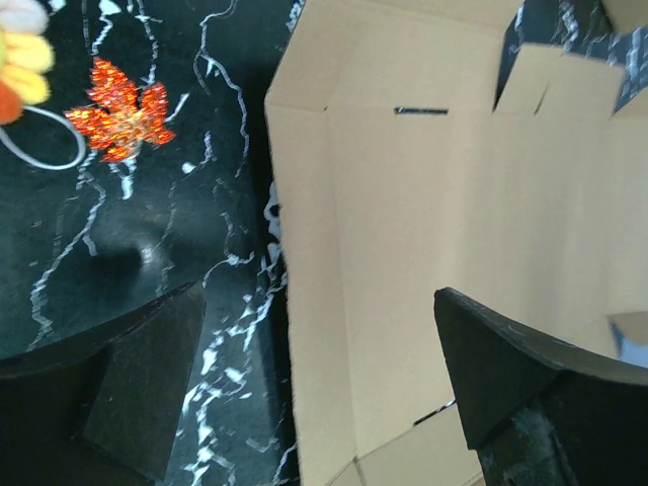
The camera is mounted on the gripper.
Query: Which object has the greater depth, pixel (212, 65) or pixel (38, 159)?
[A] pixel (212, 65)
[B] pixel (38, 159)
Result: A
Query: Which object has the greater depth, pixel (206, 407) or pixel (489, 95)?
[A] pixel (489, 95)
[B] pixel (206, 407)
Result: A
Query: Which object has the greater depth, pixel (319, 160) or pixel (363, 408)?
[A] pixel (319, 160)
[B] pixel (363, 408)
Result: B
